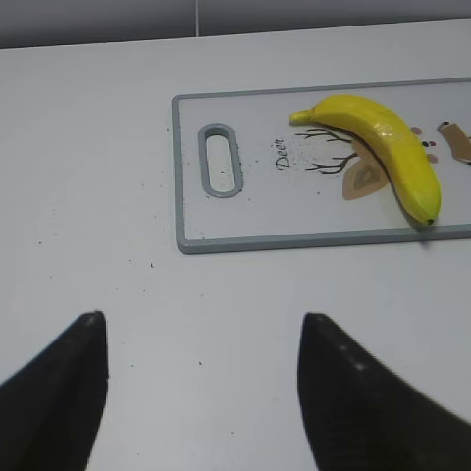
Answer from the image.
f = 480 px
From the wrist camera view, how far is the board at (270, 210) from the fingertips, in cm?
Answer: About 33.0 cm.
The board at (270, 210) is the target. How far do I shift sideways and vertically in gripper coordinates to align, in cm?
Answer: 6.6 cm right, 7.3 cm down.
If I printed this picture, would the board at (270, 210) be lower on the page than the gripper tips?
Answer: No.
